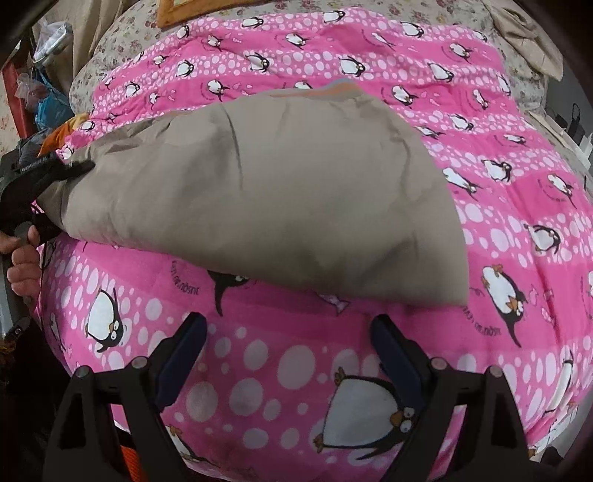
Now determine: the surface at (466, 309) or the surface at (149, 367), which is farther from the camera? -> The surface at (466, 309), I'd say.
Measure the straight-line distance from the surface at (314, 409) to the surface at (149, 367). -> It's about 7.8 centimetres.
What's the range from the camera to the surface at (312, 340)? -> Depth: 11.2 centimetres.
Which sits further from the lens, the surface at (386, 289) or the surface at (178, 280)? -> The surface at (178, 280) is deeper.
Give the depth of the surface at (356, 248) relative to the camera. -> The surface at (356, 248) sits about 9.7 centimetres away.
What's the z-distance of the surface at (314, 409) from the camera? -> The surface at (314, 409) sits about 9.2 centimetres away.
